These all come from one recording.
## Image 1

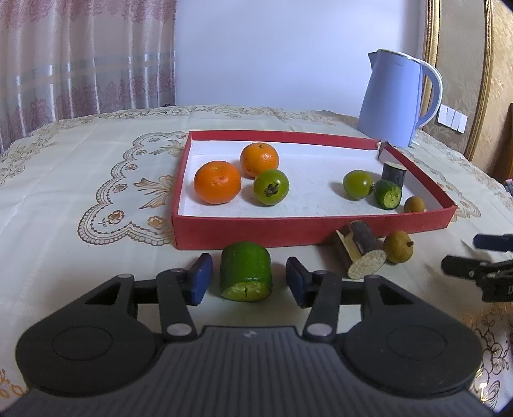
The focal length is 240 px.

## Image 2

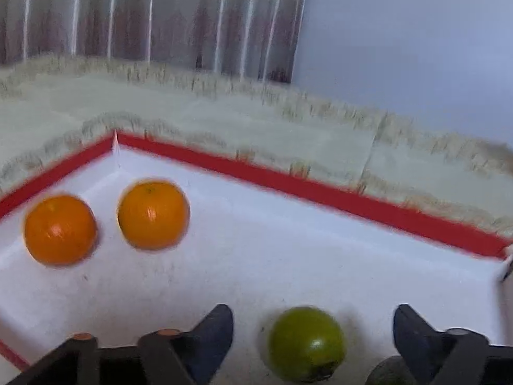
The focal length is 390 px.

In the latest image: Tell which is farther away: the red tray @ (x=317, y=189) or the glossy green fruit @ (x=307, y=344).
The red tray sits farther back.
